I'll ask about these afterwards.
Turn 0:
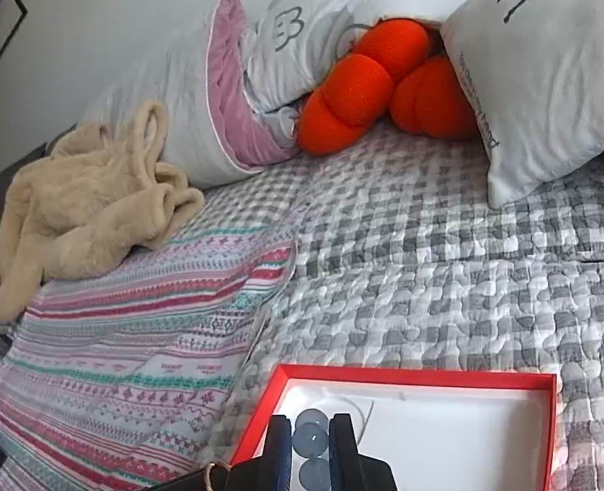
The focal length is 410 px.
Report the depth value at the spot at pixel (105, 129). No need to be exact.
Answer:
~43 inches
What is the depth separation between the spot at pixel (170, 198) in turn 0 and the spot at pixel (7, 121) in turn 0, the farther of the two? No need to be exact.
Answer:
~33 inches
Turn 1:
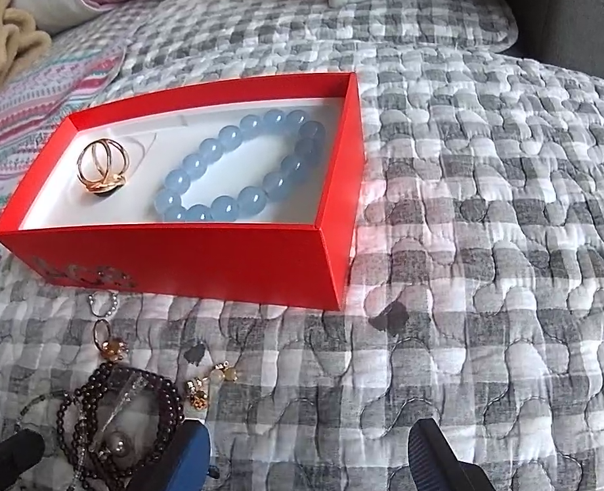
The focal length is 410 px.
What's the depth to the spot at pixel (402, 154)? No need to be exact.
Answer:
~8 inches
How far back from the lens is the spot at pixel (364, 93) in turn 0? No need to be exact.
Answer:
~25 inches
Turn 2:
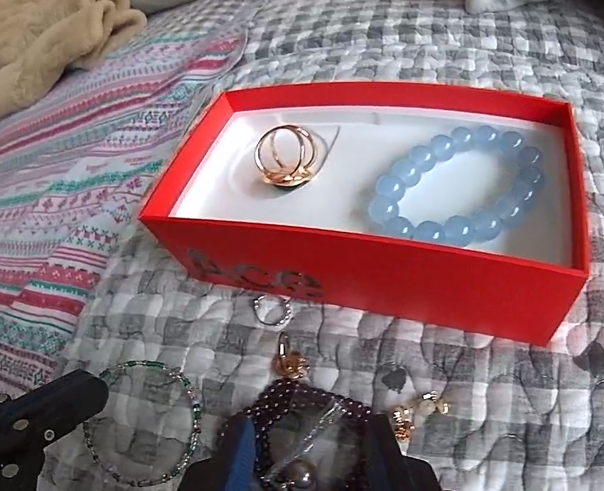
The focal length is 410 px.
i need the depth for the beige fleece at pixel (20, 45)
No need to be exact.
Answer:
~28 inches
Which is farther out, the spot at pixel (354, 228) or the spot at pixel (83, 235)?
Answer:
the spot at pixel (83, 235)
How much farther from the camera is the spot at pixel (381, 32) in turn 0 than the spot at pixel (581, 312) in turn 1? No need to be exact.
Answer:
19 inches
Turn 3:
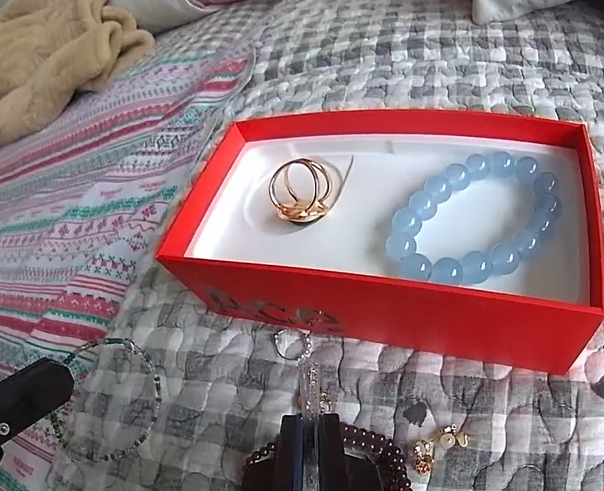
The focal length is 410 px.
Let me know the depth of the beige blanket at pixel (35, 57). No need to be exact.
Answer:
~29 inches
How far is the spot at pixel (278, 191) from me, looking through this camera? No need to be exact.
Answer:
~8 inches
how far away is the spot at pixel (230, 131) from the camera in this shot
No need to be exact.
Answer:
~9 inches
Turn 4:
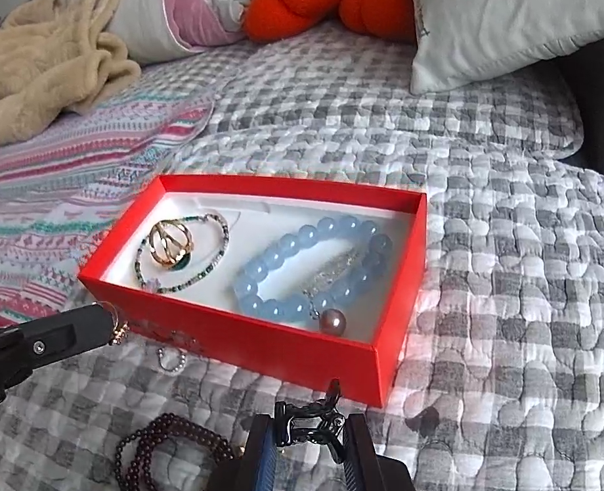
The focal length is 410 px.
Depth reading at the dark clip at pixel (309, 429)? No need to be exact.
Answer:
~4 inches
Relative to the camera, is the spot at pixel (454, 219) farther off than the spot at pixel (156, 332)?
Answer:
yes
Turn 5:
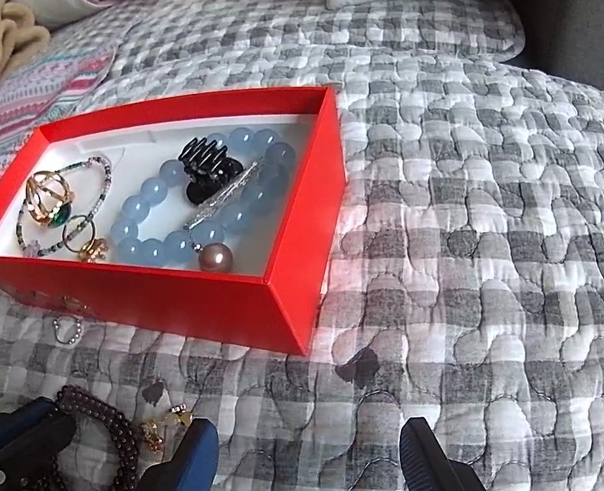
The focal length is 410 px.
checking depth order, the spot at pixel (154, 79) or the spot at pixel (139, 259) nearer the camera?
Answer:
the spot at pixel (139, 259)
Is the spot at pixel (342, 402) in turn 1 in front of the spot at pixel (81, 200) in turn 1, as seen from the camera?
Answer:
yes
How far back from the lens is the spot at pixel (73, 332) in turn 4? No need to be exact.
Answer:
~6 inches
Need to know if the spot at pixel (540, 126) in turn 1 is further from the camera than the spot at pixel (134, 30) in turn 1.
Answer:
no
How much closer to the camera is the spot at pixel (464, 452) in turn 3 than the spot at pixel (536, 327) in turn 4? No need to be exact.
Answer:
2 inches
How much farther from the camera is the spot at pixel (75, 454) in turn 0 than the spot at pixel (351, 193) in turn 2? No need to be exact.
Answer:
11 inches
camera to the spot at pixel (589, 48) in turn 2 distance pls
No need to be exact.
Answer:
~11 inches
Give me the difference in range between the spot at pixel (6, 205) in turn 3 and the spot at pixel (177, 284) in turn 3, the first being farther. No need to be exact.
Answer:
~16 inches
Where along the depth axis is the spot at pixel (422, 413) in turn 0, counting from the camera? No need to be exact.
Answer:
~8 inches
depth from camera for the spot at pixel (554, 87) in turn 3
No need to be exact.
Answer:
~10 inches
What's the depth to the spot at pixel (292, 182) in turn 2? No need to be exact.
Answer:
~7 inches
